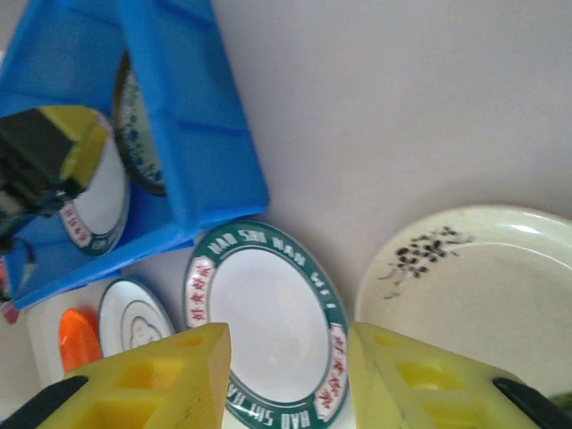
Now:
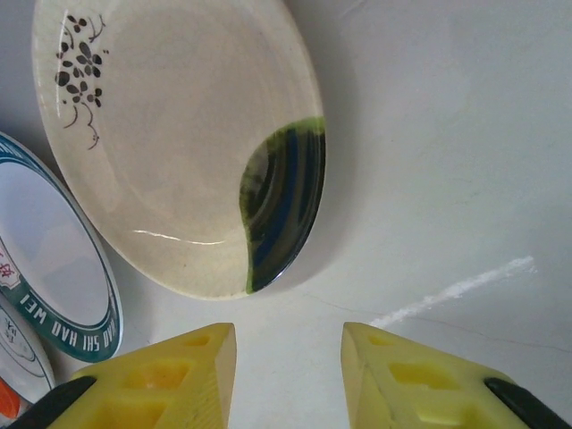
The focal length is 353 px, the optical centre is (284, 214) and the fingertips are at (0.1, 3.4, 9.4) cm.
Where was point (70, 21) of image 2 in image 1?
[443, 228]
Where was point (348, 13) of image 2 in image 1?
out of view
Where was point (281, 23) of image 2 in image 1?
out of view
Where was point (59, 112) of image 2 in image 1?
[382, 268]
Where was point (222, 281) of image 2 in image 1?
out of view
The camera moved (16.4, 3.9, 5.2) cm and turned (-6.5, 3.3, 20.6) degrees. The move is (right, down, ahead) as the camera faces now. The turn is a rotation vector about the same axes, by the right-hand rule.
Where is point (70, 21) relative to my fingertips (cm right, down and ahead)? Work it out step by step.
Same point in image 1: (443, 228)
Lens distortion: small
Corrected for the turn = (443, 228) rotated by (6.5, -3.3, -20.6) degrees = (409, 136)
Shift in x = 409 - 70 = 339 px
Pixels from centre = 409 - 284 = 125 px
Depth = (focal length · move right - pixels from centre · move ahead) / shift = (353 · 16.4 - 125 · 5.2) / 339 = (5789.2 - 650) / 339 = 5139.2 / 339 = 15.2 cm
Right of the camera ≈ -9.4 cm
Down from the camera ≈ -8.5 cm
Offset = (right, down, depth) - fingertips = (-9.4, -8.5, 15.2) - (0.1, 3.4, 9.4) = (-9.5, -11.9, 5.8) cm
Is that point where the fingertips would close? no
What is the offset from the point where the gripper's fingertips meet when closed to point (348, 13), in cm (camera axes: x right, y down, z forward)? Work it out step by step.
Same point in image 1: out of view, so can't triangulate
Depth by eye ≈ 10.8 cm
Right of the camera = (x - centre x) · depth / focal length = (348 - 284) · 10.8 / 353 = 2.0 cm
Down from the camera = (y - centre y) · depth / focal length = (13 - 214) · 10.8 / 353 = -6.1 cm
Offset = (right, down, depth) - fingertips = (2.0, -6.1, 10.8) - (0.1, 3.4, 9.4) = (1.9, -9.5, 1.4) cm
Is that point where the fingertips would close? no
